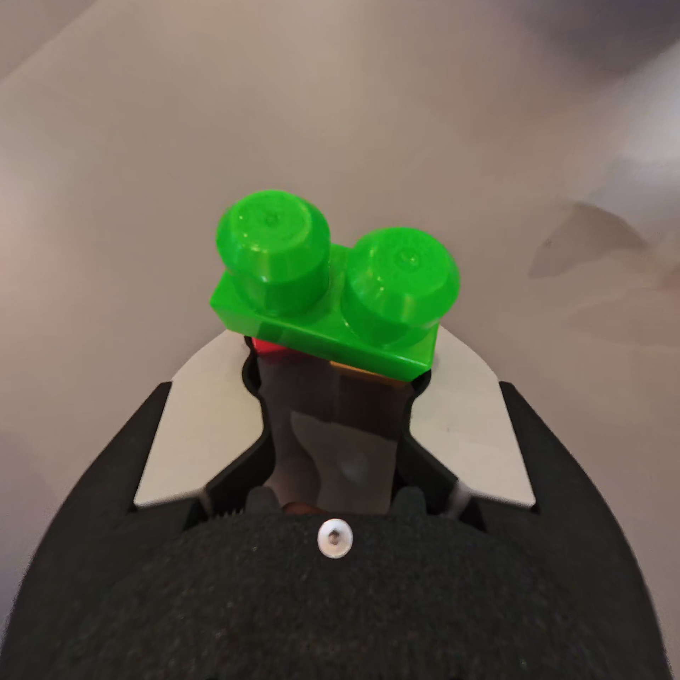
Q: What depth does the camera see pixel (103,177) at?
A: 0.166 m.
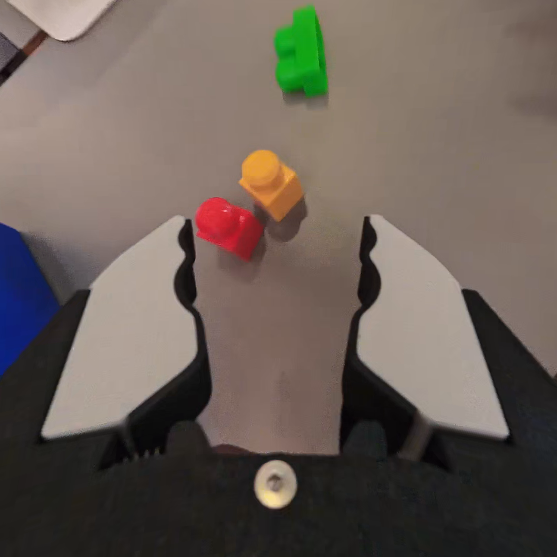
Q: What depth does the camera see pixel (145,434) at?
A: 0.068 m.
